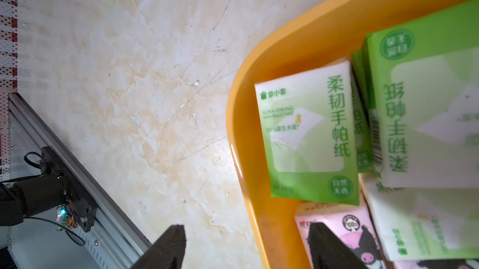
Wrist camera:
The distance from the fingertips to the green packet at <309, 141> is 61mm.
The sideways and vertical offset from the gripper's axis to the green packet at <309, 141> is 37mm right and 38mm up.
